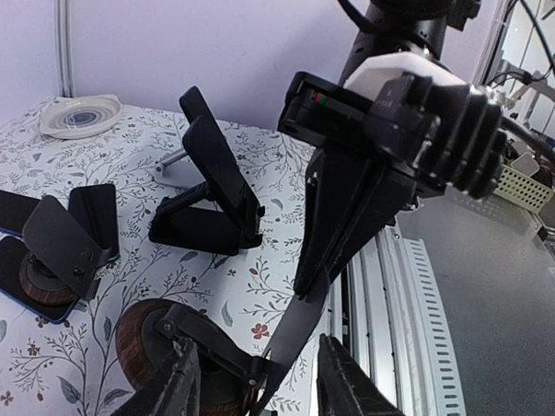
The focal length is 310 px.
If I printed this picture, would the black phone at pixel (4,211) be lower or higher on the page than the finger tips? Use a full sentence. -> The black phone at pixel (4,211) is higher in the picture.
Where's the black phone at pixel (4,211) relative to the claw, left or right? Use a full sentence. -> For alignment with the black phone at pixel (4,211), the direction of travel is left.
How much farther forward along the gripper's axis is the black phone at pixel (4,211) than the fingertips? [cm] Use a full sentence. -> Looking down the gripper's axis, the fingertips are behind the black phone at pixel (4,211) by 23.4 centimetres.
